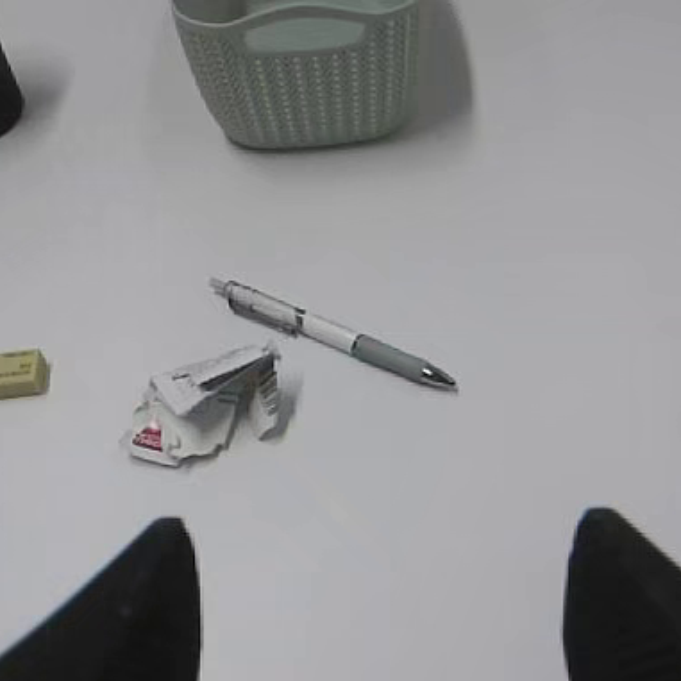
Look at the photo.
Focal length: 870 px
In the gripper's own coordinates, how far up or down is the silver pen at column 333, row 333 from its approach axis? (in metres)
down 0.079 metres
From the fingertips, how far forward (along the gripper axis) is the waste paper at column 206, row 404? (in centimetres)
26.8 centimetres
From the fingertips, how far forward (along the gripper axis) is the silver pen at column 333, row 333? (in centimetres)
31.3 centimetres
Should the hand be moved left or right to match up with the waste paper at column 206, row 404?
left
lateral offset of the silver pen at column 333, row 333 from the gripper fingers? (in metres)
left 0.020 metres
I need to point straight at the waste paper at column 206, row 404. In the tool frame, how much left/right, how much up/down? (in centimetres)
left 7.7 centimetres; down 9.7 centimetres
